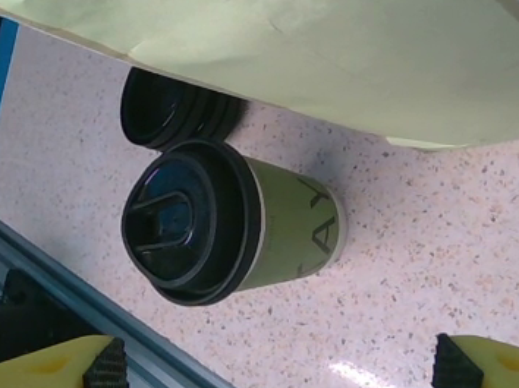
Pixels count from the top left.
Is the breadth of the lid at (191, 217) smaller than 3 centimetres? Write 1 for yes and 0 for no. 0
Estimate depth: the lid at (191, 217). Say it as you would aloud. Twenty-nine centimetres
